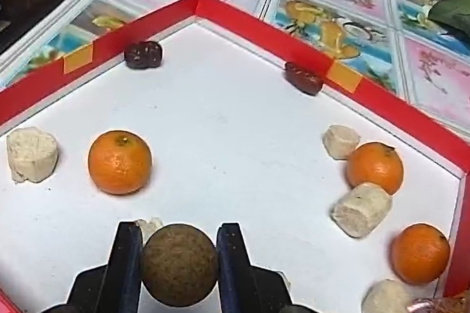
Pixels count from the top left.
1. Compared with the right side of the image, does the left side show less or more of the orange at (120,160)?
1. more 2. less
1
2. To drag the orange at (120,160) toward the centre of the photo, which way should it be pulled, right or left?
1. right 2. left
1
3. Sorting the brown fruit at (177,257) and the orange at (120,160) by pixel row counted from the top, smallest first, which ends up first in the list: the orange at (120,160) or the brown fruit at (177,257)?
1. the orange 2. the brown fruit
1
